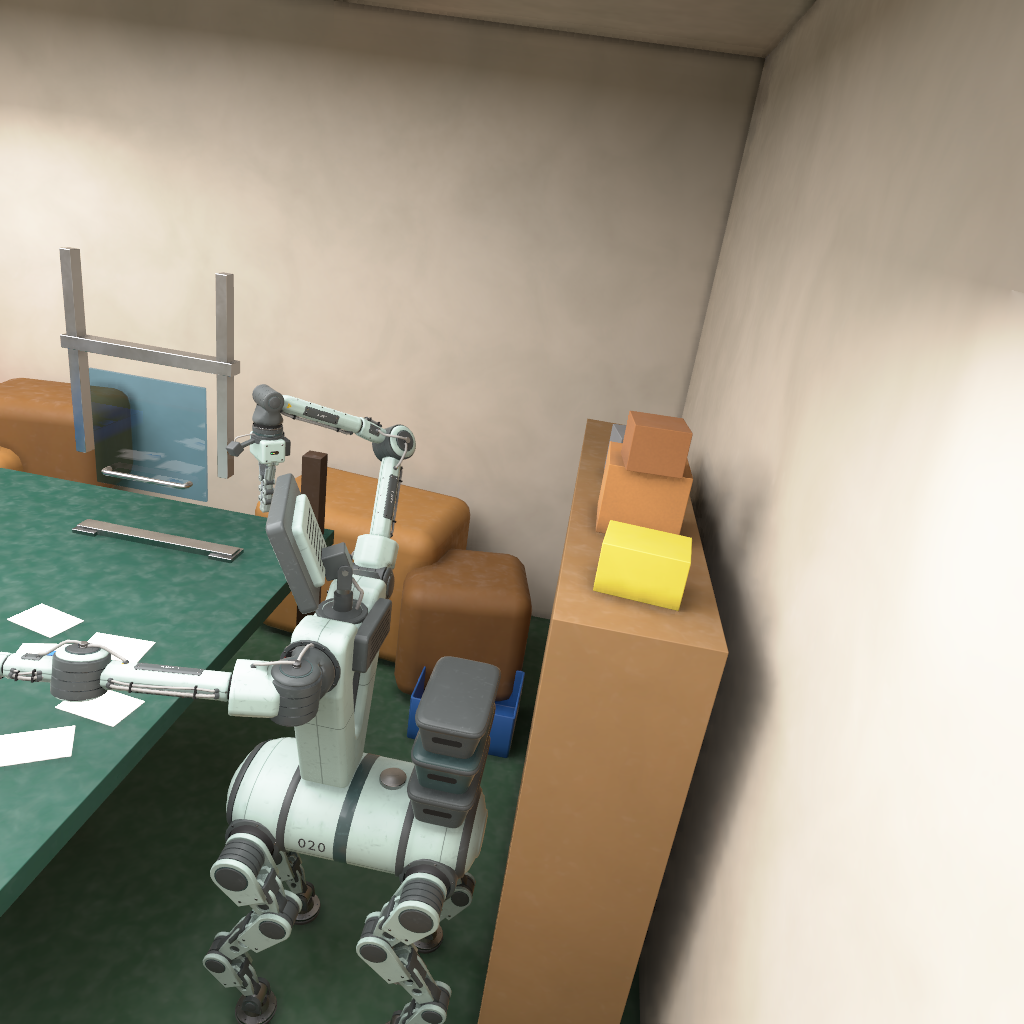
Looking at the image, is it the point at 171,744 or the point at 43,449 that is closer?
the point at 171,744

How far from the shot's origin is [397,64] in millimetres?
2884

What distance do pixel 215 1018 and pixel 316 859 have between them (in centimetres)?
48.9

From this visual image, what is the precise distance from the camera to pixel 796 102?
2023 mm

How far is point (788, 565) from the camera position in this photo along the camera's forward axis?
1349 mm

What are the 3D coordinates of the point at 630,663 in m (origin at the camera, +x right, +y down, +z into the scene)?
(0.204, 0.261, 1.288)

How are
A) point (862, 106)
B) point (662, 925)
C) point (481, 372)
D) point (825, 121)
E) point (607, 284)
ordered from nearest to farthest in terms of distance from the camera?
point (862, 106) → point (825, 121) → point (662, 925) → point (607, 284) → point (481, 372)

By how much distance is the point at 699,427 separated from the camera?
8.800ft

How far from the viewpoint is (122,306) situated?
3.387m

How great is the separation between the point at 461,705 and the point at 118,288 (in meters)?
2.860

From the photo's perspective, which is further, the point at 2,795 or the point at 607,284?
the point at 607,284

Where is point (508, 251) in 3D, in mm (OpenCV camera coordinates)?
(-14, -1070, 3076)

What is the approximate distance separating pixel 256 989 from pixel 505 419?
89.57 inches

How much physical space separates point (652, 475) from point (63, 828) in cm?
126.5

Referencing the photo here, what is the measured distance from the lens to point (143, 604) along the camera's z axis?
74.98 inches

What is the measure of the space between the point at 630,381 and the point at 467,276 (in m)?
0.817

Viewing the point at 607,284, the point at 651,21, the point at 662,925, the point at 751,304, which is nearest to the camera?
the point at 662,925

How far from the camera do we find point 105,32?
2.984 m

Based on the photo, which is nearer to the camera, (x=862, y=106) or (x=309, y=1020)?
(x=862, y=106)

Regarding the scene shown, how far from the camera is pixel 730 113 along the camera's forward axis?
2.793m

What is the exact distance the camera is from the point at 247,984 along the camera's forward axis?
171.2 centimetres

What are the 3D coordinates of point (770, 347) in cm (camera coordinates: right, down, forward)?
(62.2, -39.6, 180.3)

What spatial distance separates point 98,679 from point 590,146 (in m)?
2.562
